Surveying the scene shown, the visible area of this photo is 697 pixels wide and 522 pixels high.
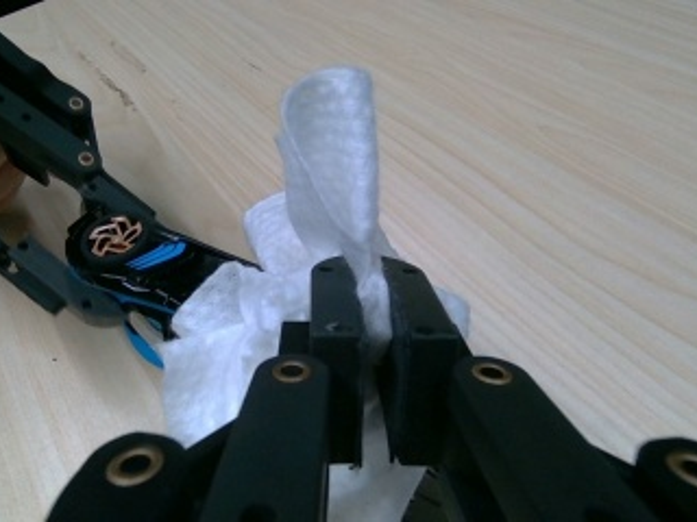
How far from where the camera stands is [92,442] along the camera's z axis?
0.556 feet

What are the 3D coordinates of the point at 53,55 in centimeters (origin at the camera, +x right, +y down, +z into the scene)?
(-22.3, -15.6, 34.0)

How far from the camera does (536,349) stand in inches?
7.34

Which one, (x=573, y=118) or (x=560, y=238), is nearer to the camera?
(x=560, y=238)

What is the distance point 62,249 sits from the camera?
0.226 m

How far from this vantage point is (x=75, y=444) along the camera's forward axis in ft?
0.554

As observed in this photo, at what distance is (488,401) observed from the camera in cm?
6.3

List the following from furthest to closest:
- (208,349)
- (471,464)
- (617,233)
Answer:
1. (617,233)
2. (208,349)
3. (471,464)

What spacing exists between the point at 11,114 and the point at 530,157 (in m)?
0.229

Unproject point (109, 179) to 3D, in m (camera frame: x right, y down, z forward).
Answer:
(-0.085, -0.029, 0.163)

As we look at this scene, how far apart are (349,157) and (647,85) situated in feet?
0.855

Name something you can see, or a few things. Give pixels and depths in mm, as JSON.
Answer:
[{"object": "car", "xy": [142, 266], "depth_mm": 137}]

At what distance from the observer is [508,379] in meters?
0.068

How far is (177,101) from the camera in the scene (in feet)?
0.968

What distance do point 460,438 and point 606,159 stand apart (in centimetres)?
22.2

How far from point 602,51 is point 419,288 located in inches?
11.36

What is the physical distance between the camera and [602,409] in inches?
6.77

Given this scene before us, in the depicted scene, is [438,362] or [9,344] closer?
[438,362]
